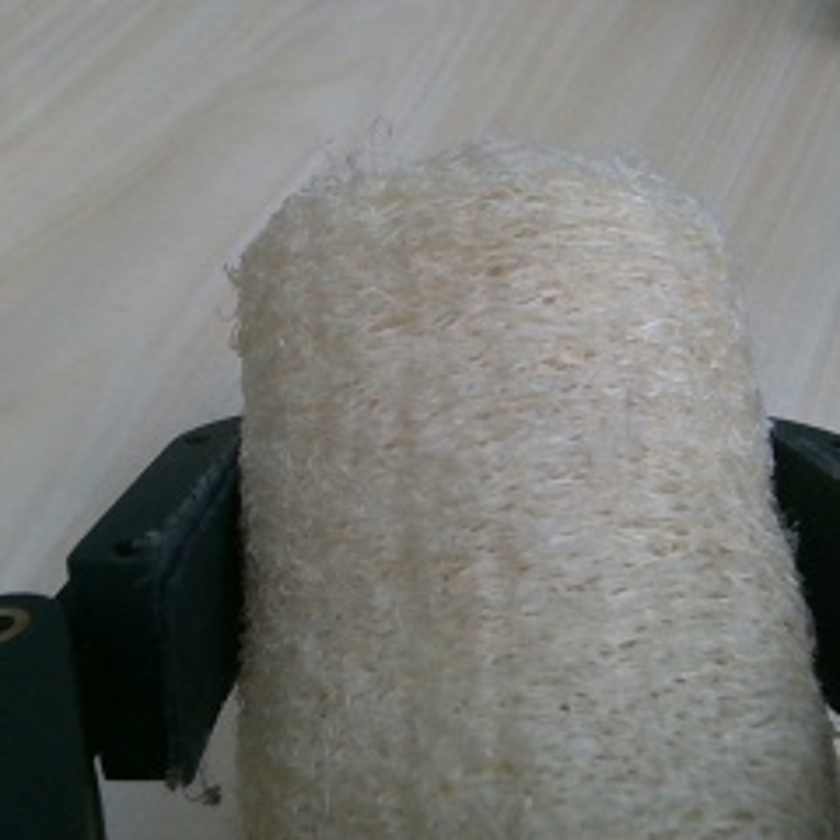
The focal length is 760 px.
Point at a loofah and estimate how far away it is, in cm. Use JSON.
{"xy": [505, 526], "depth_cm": 5.4}
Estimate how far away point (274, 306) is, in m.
0.065
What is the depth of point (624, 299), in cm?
6.1
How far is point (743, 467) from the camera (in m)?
0.061
